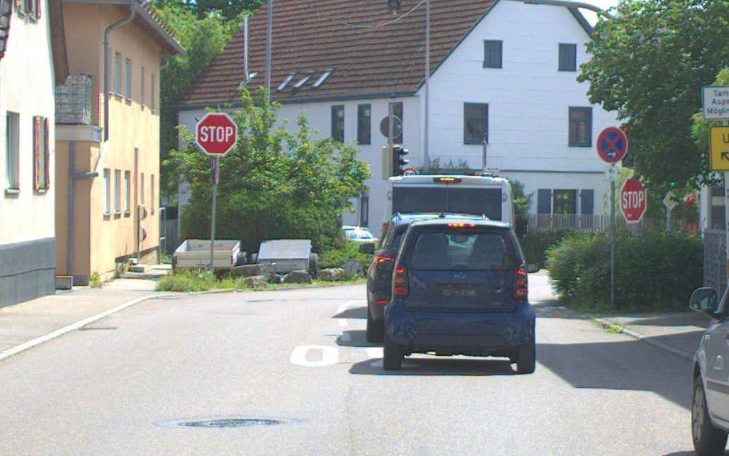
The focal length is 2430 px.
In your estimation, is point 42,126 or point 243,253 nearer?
point 42,126

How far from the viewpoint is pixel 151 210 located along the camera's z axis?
6093cm

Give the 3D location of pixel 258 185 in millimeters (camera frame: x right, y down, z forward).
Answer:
(-2545, -1022, 58713)

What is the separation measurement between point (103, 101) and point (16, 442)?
35.3 meters

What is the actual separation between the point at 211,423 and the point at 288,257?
123 feet

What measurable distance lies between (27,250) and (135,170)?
17703 millimetres

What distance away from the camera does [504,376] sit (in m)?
23.7

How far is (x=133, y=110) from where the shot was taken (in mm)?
55975

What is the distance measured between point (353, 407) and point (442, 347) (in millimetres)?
5294

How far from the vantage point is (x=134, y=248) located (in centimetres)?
5634

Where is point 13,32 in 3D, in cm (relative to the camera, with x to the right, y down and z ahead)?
(-536, -295, 3708)

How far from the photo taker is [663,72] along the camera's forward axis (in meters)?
40.5

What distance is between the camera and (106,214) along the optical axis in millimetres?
51161

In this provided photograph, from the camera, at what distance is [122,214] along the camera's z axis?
5319 cm

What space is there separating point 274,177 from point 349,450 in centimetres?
4278

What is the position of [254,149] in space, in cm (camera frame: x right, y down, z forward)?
(-232, -165, 5140)

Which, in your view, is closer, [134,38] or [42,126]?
[42,126]

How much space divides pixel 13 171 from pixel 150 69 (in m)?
23.9

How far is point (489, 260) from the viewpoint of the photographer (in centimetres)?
2421

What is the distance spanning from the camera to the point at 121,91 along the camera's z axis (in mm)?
53067
